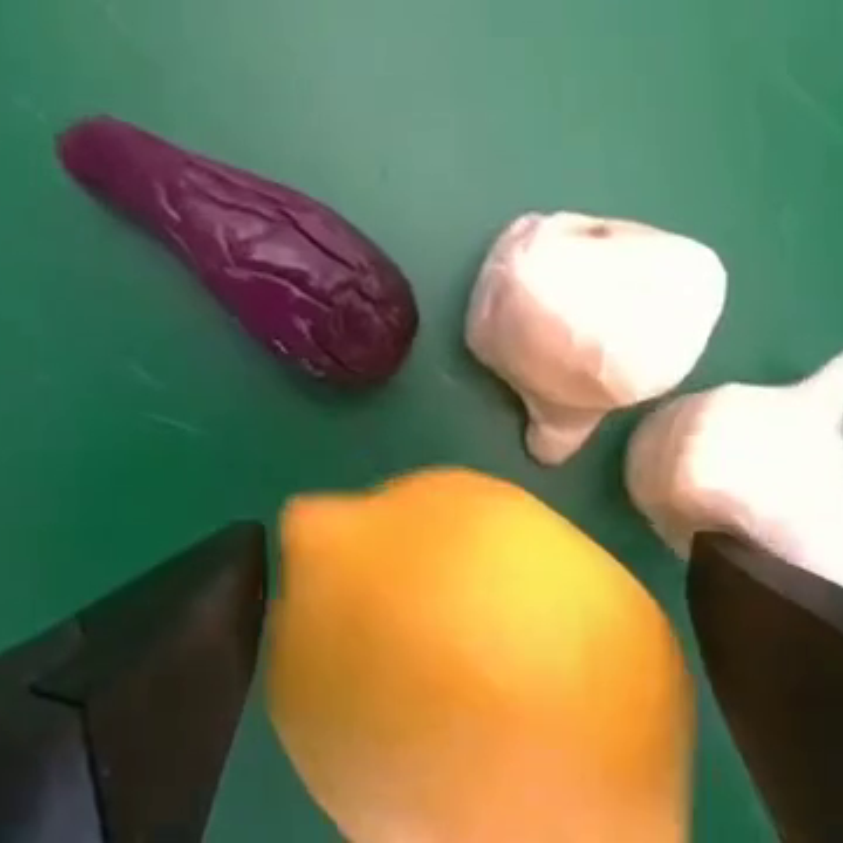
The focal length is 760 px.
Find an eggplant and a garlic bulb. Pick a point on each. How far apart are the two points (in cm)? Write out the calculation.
Eggplant: at (310, 284), depth ≈ 10.6 cm
Garlic bulb: at (595, 303), depth ≈ 10.0 cm
Difference in the image plane ≈ 3.9 cm
Depth difference = 10.6 − 10.0 = 0.6 cm
Total distance = √(difference in the image plane² + depth difference²) = √(3.9² + 0.6²) = 3.9 cm
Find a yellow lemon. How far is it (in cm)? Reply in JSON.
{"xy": [483, 687], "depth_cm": 8.5}
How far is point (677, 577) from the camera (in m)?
0.131
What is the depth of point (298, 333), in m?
0.108
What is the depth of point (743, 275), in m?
0.126
